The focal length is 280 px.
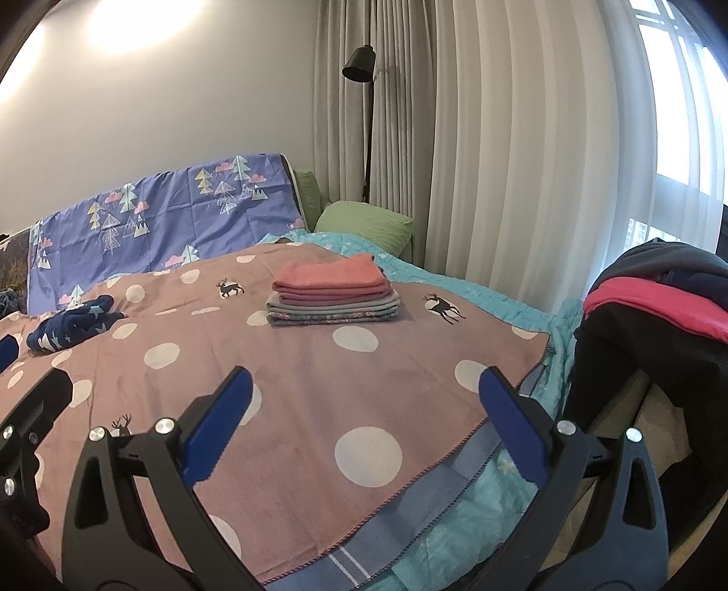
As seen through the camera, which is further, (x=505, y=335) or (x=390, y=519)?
(x=505, y=335)

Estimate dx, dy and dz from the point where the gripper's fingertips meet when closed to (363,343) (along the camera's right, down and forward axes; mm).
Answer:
(-4, 47, 272)

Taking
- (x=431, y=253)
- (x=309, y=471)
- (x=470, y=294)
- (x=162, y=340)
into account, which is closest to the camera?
(x=309, y=471)

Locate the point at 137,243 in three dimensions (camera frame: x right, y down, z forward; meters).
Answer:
(-0.997, -0.188, 0.901)

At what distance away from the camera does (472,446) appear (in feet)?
0.839

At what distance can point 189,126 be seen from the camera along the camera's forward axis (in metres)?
1.085

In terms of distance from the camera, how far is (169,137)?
3.409ft

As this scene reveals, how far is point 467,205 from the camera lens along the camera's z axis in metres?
0.967

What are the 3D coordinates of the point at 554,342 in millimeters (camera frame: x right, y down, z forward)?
(327, 96, 395)

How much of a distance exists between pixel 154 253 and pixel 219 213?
0.359 metres

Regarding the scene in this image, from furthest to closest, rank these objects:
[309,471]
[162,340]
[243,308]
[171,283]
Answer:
[171,283] → [243,308] → [162,340] → [309,471]

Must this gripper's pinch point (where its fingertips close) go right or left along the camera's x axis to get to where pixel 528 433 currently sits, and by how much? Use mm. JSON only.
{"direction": "right", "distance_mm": 50}

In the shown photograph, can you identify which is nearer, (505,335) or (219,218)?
(505,335)

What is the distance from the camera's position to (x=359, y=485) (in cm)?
21.1

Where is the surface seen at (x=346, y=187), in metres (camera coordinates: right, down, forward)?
(-0.101, -0.533, 1.435)

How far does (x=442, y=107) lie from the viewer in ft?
2.897

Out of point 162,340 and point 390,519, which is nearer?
point 390,519

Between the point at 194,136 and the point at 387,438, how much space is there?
5.273 feet

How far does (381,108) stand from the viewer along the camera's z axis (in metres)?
1.054

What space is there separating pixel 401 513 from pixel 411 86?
1.226m

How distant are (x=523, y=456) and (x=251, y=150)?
1695mm

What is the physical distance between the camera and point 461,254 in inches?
41.40

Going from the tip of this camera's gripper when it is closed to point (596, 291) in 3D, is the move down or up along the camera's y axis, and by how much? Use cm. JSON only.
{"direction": "up", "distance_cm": 3.1}

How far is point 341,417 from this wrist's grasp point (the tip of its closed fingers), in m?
0.189

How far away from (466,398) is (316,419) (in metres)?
0.187

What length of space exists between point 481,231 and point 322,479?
3.070ft

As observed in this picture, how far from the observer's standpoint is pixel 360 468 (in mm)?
228
